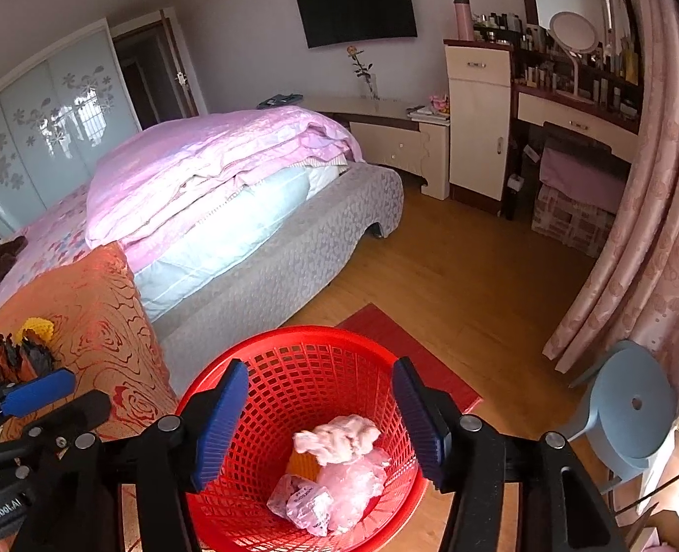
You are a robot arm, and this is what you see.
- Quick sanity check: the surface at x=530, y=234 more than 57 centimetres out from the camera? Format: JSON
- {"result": true}
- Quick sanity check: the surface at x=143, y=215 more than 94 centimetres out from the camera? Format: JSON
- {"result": false}
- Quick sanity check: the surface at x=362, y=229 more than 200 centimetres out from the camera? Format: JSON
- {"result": false}
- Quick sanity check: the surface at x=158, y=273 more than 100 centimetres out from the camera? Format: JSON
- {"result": false}
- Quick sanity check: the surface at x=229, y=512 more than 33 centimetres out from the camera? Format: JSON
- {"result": false}
